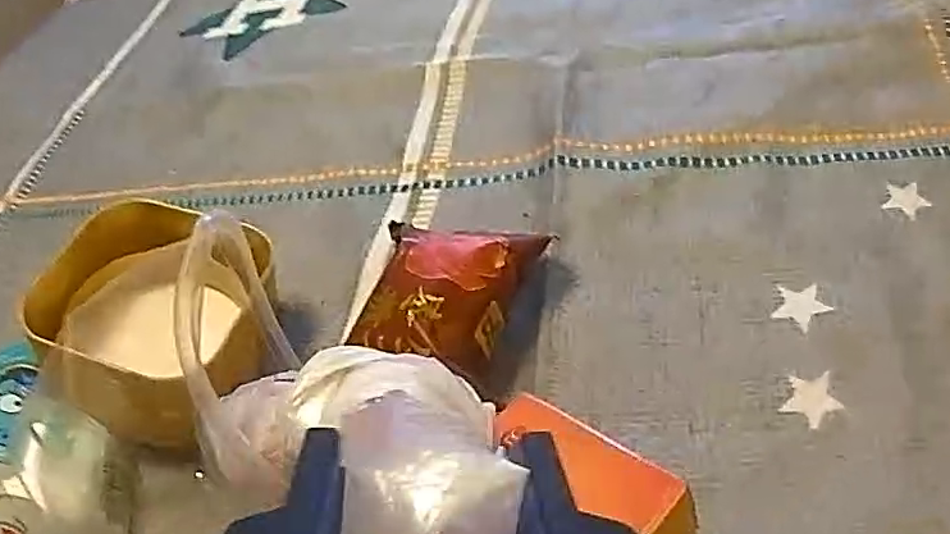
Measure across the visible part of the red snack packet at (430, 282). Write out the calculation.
Physical span ≈ 3.4 cm
Edges: (384, 265), (510, 312)
Span in the image = √((510 - 384)² + (312 - 265)²) = 134 px
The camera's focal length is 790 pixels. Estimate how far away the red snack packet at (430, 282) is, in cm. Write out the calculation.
Distance from the camera = focal length × physical span / span in the image = 790 × 3.4 / 134 = 20.0 cm
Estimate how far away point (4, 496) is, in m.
0.181
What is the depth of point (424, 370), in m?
0.139
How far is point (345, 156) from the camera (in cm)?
29.4
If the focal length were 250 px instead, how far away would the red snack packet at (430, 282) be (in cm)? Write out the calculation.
Distance from the camera = focal length × physical span / span in the image = 250 × 3.4 / 134 = 6.3 cm
